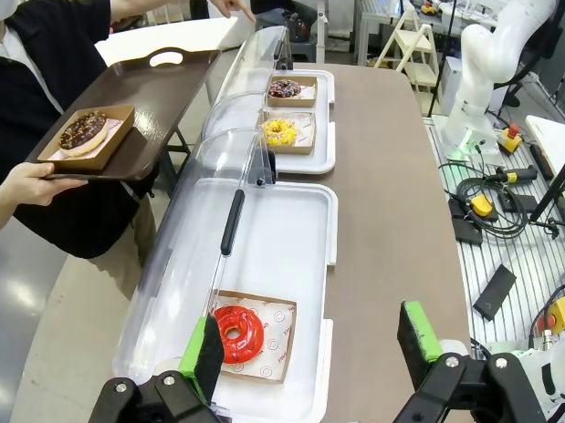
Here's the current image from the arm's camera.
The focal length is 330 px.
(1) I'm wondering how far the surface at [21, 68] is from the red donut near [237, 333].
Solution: 60.3 centimeters or so.
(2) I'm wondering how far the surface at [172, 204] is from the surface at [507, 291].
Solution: 75.2 centimeters or so.
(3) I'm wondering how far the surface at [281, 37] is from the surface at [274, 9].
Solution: 208.3 centimeters or so.
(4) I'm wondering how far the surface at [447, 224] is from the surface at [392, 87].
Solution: 53.6 centimeters or so.
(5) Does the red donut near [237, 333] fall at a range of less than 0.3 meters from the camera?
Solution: no
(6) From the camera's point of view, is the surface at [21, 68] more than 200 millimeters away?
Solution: yes
